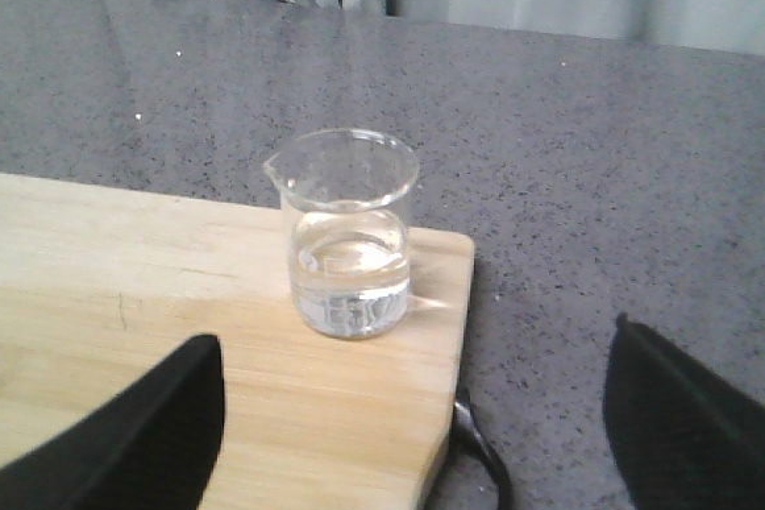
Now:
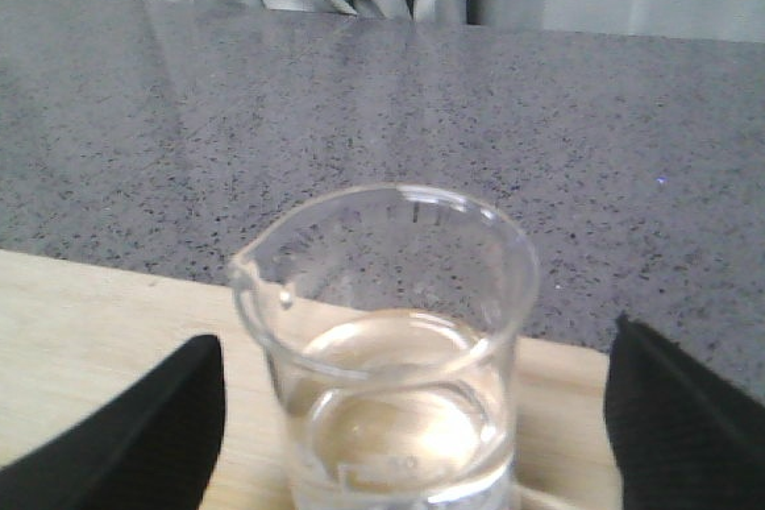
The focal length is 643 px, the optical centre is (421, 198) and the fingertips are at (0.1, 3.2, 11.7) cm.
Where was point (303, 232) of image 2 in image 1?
[296, 155]
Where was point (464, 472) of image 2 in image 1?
[382, 272]
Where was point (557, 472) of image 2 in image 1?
[434, 289]
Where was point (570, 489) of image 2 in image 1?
[440, 296]
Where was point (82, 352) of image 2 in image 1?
[140, 239]
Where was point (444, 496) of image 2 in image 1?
[373, 287]
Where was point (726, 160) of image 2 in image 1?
[565, 125]
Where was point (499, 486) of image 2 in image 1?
[402, 295]
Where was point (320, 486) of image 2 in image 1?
[314, 273]
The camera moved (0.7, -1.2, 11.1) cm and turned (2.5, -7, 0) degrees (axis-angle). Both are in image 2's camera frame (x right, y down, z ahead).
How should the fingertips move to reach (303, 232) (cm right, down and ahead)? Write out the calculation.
Same point in image 1: (296, 155)
Lens distortion: small
With the camera's turn undone = (296, 155) rotated by (-2.5, 7, 0) degrees = (376, 184)
Shift in x = 376 - 303 = 73 px
Pixels from centre = 376 - 421 = -45 px
Depth = (focal length · move right - pixels from centre · move ahead) / shift = (643 · 0.7 - (-45) · 11.1) / 73 = (450.1 - (-499.5)) / 73 = 949.6 / 73 = 13.0 cm
Right of the camera = (x - centre x) · depth / focal length = (303 - 421) · 13.0 / 643 = -2.4 cm
Down from the camera = (y - centre y) · depth / focal length = (232 - 198) · 13.0 / 643 = 0.7 cm
From the fingertips = (right, down, depth) - fingertips = (-2.4, 0.7, 13.0) - (0.1, 3.2, 11.7) = (-2.5, -2.5, 1.3) cm
If I closed now, would that point be between the fingertips? no
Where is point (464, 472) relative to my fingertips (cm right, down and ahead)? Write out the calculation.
Same point in image 1: (382, 272)
Lens distortion: small
With the camera's turn undone = (382, 272) rotated by (-2.5, 7, 0) degrees = (461, 301)
Shift in y = 301 - 472 = -171 px
Pixels from centre = 301 - 198 = 103 px
Depth = (focal length · move down - pixels from centre · move ahead) / shift = (643 · (-1.2) - 103 · 11.1) / (-171) = (-771.6 - 1143.3) / (-171) = -1914.9 / (-171) = 11.2 cm
Right of the camera = (x - centre x) · depth / focal length = (464 - 421) · 11.2 / 643 = 0.7 cm
Down from the camera = (y - centre y) · depth / focal length = (472 - 198) · 11.2 / 643 = 4.8 cm
From the fingertips = (right, down, depth) - fingertips = (0.7, 4.8, 11.2) - (0.1, 3.2, 11.7) = (0.6, 1.6, -0.5) cm
If I closed now, would that point be between the fingertips? maybe
